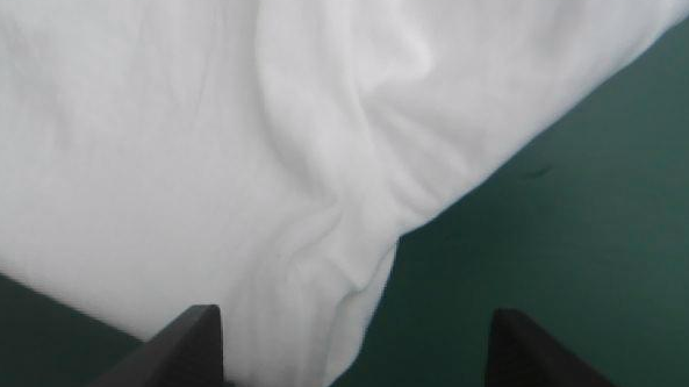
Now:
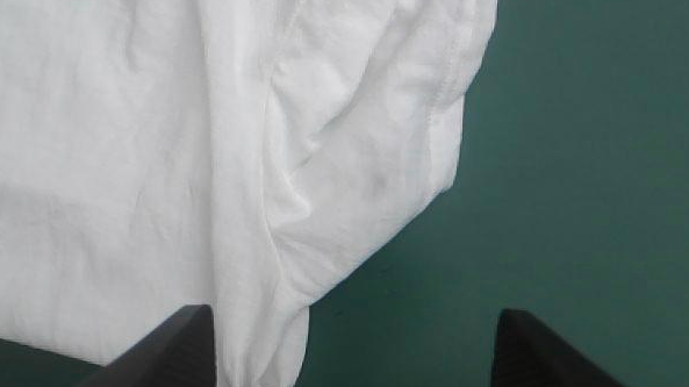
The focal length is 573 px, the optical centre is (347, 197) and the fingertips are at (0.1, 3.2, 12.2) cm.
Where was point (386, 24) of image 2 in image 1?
out of view
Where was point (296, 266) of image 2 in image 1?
[401, 161]
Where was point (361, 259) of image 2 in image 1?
[512, 153]
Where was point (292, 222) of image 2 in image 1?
[398, 82]
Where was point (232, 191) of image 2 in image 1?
[301, 13]
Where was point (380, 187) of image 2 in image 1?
[570, 15]
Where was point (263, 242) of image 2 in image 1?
[347, 113]
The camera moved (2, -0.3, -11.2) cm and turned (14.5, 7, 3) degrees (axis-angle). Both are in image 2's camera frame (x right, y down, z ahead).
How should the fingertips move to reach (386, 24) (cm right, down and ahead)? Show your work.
Same point in image 1: out of view, so can't triangulate
Depth by eye ≈ 27.9 cm
Right of the camera = (x - centre x) × depth / focal length = (386 - 347) × 27.9 / 573 = 1.9 cm
Down from the camera = (y - centre y) × depth / focal length = (24 - 197) × 27.9 / 573 = -8.4 cm
Offset = (right, down, depth) - fingertips = (1.9, -8.4, 27.9) - (0.1, 3.2, 12.2) = (1.8, -11.6, 15.7) cm
Would the fingertips close on that exact spot? no
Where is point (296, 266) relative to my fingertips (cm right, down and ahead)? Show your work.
Same point in image 1: (401, 161)
Lens distortion: small
Without the rotation = (401, 161) rotated by (-14.5, -7, -3) degrees = (333, 306)
Parallax in y = 306 - 266 = 40 px
Pixels from centre = 306 - 197 = 109 px
Depth = (focal length × move down - pixels from centre × move ahead) / parallax = (573 × (-0.3) - 109 × (-11.2)) / 40 = (-171.9 - (-1220.8)) / 40 = 1048.9 / 40 = 26.2 cm
Right of the camera = (x - centre x) × depth / focal length = (296 - 347) × 26.2 / 573 = -2.3 cm
Down from the camera = (y - centre y) × depth / focal length = (266 - 197) × 26.2 / 573 = 3.2 cm
Offset = (right, down, depth) - fingertips = (-2.3, 3.2, 26.2) - (0.1, 3.2, 12.2) = (-2.4, 0.0, 14.0) cm
Would the fingertips close on that exact spot? no
